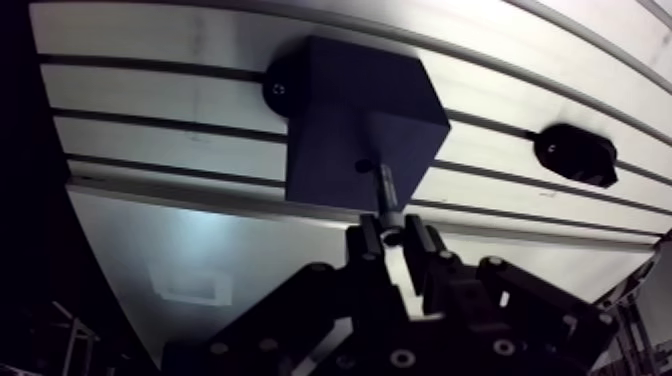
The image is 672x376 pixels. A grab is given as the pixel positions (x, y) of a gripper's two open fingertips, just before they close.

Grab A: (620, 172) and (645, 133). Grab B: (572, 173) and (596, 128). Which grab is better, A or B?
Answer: B

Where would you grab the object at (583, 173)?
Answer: [[561, 180], [600, 119]]

